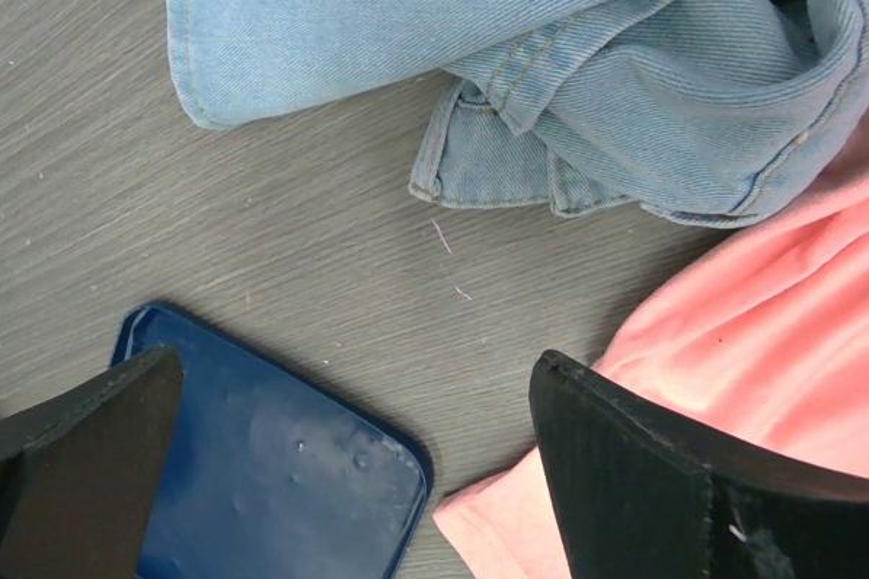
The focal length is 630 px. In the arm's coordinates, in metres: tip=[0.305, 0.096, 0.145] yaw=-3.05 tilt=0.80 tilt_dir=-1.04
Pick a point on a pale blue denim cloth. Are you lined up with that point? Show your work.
Pale blue denim cloth: at (658, 92)
Spot straight below the gripper: (480, 279)
Error right in the picture ≈ 0.063 m
Error up in the picture ≈ 0.064 m
Picture right, in the arm's axes = (cos(yaw), sin(yaw)) = (cos(-3.05), sin(-3.05)) = (-0.996, -0.091)
Picture up, in the arm's axes = (-sin(yaw), cos(yaw)) = (0.091, -0.996)
Move = error right · picture right + error up · picture up = 0.063 · (-0.996, -0.091) + 0.064 · (0.091, -0.996) = (-0.057, -0.069) m
Target = tip + move = (0.305, 0.096) + (-0.057, -0.069) = (0.248, 0.027) m
Distance to move = √((-0.057)² + (-0.069)²) = 0.089 m
Lined up (within 0.02 m)? 0.089 ≥ 0.02, so no
